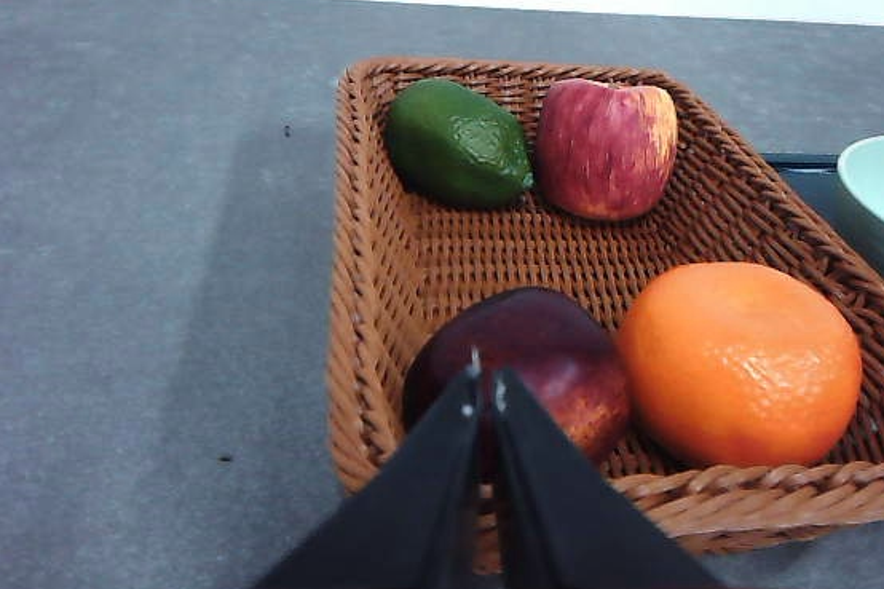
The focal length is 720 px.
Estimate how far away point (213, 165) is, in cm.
41.1
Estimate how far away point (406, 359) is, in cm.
25.5
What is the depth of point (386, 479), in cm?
8.8
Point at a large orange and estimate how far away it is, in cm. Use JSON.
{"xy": [742, 363], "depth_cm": 21.6}
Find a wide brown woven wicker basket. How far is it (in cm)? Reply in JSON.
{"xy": [363, 315], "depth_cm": 21.8}
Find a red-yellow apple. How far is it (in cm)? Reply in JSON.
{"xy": [608, 147], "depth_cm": 33.8}
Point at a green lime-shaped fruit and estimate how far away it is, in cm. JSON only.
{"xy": [458, 142], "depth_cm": 34.8}
